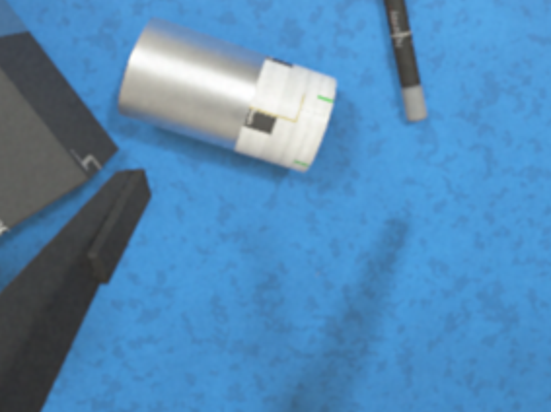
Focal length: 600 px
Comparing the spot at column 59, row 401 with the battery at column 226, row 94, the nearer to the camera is the battery at column 226, row 94.
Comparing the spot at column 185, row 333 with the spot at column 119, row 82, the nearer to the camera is the spot at column 119, row 82.
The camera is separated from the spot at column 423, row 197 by 226mm.
